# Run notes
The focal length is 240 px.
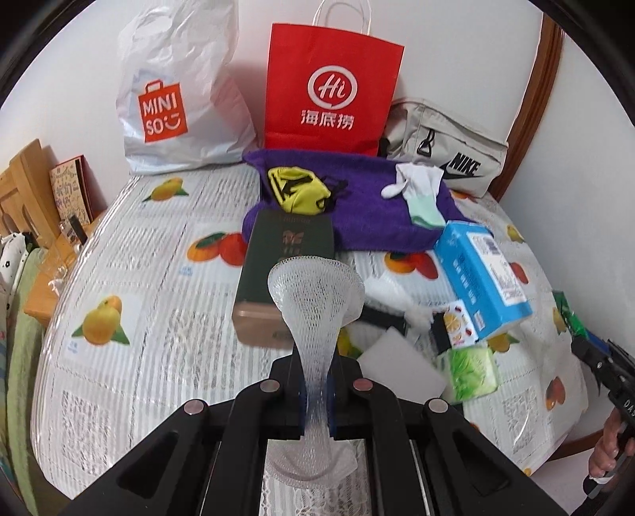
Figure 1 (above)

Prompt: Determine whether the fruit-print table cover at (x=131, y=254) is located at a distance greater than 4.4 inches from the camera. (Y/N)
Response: Y.

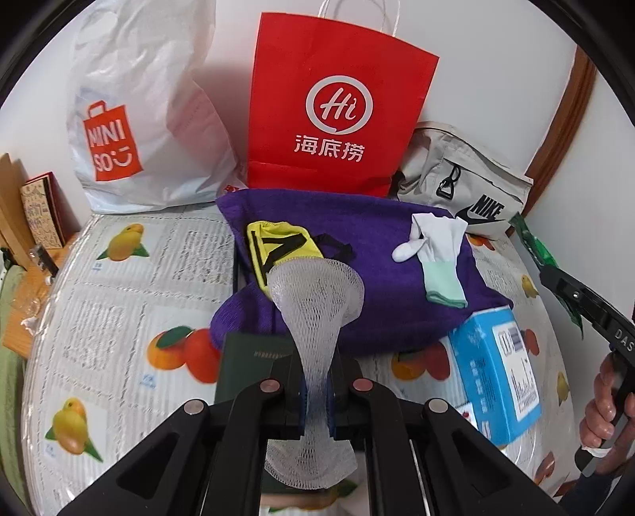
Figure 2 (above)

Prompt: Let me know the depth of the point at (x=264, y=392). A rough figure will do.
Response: 3 inches.

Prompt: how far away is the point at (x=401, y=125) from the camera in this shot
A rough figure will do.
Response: 11 inches.

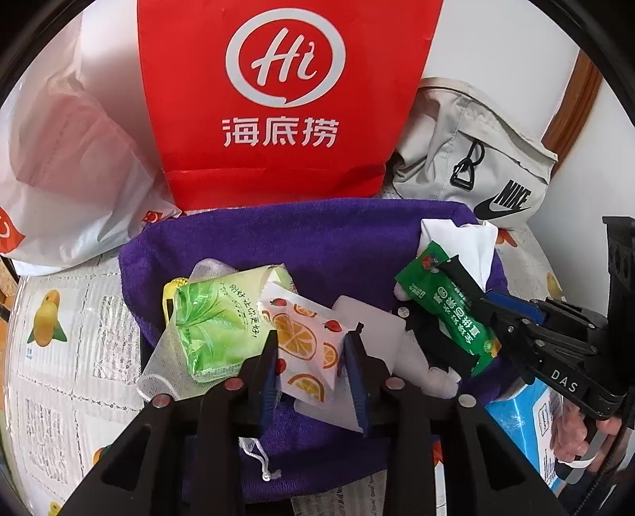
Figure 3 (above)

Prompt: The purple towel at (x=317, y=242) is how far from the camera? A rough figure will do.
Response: 9 inches.

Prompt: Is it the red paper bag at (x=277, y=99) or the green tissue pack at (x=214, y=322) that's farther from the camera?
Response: The red paper bag.

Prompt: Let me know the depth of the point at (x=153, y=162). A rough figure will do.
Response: 8 inches.

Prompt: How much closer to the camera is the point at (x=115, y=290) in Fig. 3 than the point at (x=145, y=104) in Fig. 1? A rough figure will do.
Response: 3 inches.

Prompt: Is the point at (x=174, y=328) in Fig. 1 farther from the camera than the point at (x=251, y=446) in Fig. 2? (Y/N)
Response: Y.

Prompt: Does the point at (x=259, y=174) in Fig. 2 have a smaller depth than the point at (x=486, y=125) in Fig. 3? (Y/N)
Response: N.

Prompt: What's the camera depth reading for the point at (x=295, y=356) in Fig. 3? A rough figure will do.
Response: 5 inches.

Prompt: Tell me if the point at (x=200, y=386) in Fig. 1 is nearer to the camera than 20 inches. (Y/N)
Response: Y.

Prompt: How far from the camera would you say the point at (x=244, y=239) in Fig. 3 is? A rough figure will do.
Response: 8 inches.

